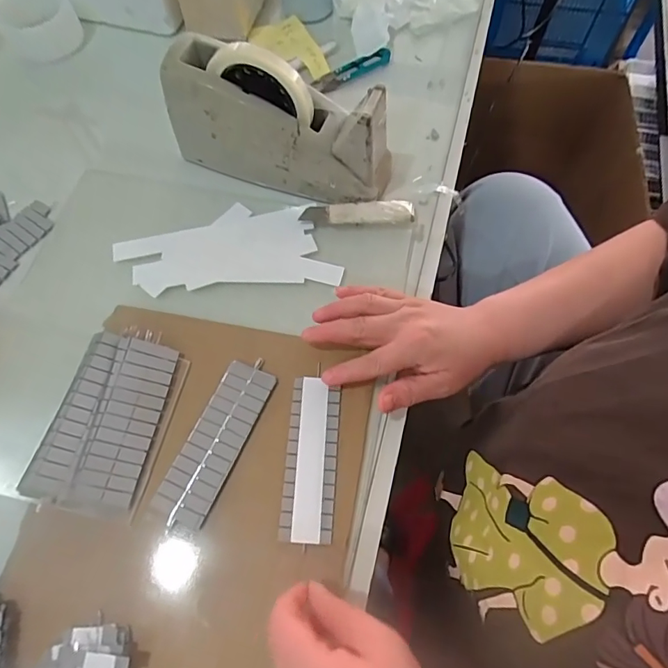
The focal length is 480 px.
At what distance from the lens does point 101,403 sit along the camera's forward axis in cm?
37.0

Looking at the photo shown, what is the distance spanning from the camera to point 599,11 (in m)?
1.484

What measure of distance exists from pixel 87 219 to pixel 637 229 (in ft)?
1.665

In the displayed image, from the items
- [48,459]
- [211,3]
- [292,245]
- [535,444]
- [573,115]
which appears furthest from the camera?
[573,115]

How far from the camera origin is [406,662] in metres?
0.270

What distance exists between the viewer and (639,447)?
0.790 ft

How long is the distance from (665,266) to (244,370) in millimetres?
327

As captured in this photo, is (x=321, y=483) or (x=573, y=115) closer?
(x=321, y=483)

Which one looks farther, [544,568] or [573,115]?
[573,115]

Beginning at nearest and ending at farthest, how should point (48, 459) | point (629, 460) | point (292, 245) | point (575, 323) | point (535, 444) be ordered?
point (629, 460) → point (535, 444) → point (48, 459) → point (575, 323) → point (292, 245)

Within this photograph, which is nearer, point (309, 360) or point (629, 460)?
point (629, 460)

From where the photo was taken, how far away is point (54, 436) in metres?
0.353

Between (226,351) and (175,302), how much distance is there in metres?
0.073

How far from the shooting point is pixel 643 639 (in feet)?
0.675

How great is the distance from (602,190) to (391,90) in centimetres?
90.4

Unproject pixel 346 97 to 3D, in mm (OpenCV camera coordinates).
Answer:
(14, -280, 566)

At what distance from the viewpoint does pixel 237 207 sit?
47.4cm

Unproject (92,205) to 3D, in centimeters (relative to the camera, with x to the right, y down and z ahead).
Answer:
(-24.4, -13.0, 48.6)

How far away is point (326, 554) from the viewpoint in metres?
0.347

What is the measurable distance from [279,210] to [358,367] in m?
0.192

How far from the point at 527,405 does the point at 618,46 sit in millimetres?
1640

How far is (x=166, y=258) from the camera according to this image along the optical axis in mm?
447

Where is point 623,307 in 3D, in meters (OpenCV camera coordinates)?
(0.227, -0.021, 0.377)
